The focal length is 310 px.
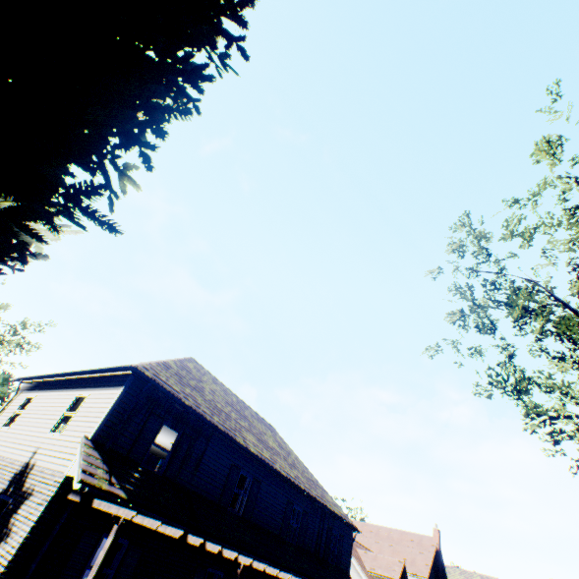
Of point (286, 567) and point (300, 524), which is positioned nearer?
point (286, 567)

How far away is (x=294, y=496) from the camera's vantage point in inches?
690

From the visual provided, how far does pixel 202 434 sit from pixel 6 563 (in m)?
6.43

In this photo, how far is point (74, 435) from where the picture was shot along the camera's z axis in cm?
1041

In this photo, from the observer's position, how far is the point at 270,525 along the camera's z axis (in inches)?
614

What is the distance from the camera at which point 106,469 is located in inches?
370

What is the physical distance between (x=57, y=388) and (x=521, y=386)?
20605mm

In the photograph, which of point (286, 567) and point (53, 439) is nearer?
point (53, 439)

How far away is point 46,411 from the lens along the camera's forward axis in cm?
1282

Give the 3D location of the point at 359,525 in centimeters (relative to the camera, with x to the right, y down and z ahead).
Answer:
(903, 3085, 4133)

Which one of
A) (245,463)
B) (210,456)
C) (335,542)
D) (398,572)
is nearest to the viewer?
(210,456)

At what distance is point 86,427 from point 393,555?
129ft

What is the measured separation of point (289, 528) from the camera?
17.0m

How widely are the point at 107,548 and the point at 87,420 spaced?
4.87 m

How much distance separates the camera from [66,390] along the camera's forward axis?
13247 mm

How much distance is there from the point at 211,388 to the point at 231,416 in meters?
2.01

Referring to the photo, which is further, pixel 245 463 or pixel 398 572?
pixel 398 572

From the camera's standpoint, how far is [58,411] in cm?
1227

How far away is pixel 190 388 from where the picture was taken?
14.5m

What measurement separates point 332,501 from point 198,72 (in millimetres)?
25783

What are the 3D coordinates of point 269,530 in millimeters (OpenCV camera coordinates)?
(-994, 11820, 15486)

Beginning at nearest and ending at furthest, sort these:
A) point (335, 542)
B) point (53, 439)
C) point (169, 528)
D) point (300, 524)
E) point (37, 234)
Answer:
1. point (37, 234)
2. point (169, 528)
3. point (53, 439)
4. point (300, 524)
5. point (335, 542)

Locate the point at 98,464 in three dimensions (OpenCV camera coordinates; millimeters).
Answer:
(-5650, 5178, 9286)
